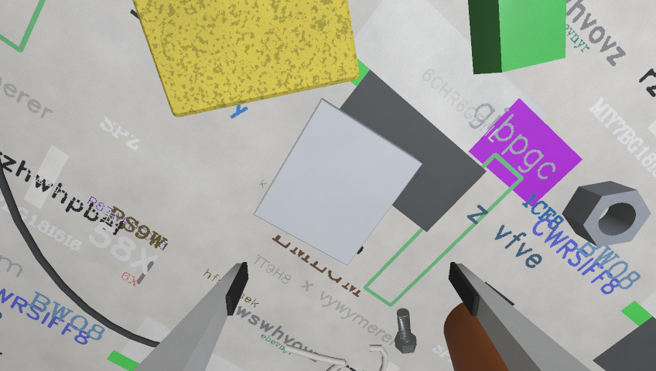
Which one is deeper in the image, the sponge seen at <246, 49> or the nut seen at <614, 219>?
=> The nut.
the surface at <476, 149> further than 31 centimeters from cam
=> No.
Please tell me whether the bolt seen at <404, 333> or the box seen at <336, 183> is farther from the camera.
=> The bolt.
